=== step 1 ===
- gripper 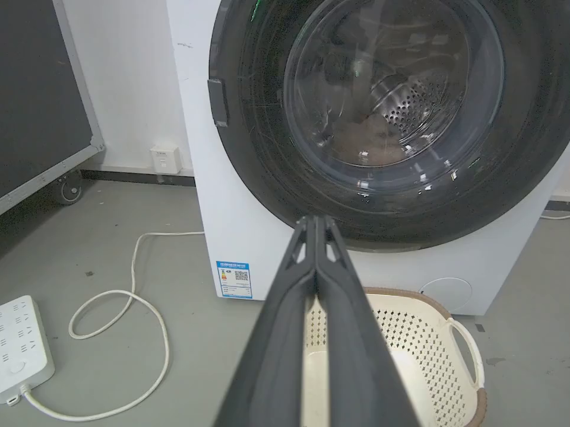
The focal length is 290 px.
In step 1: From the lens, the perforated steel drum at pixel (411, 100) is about four hundred twenty-three millimetres away.
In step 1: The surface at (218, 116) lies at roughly four hundred fourteen millimetres from the camera.
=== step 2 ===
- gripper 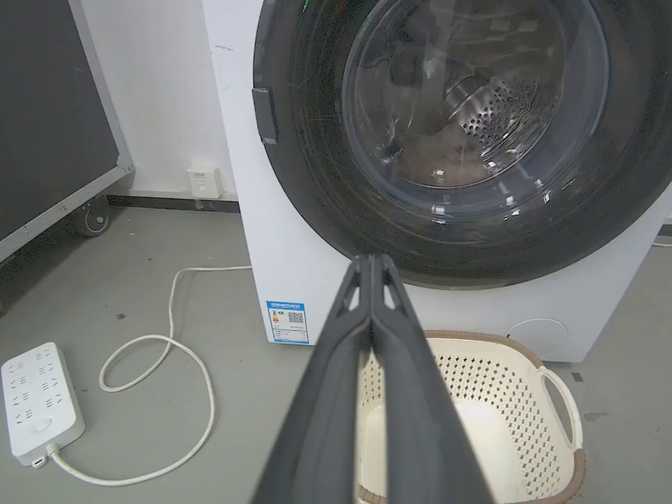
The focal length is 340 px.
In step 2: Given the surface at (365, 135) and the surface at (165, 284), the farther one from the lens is the surface at (165, 284).
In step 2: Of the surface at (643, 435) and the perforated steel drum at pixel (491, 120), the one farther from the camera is the surface at (643, 435).
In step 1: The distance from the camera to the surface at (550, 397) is four hundred eighty-seven millimetres.
